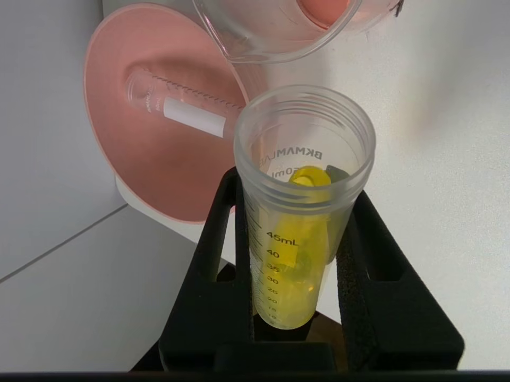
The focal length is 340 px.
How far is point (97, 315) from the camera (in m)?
0.482
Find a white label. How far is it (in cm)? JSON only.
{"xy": [181, 112], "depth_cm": 24.8}
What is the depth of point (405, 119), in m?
0.229
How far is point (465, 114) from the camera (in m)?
0.211
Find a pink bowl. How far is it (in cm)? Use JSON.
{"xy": [169, 159], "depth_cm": 29.8}
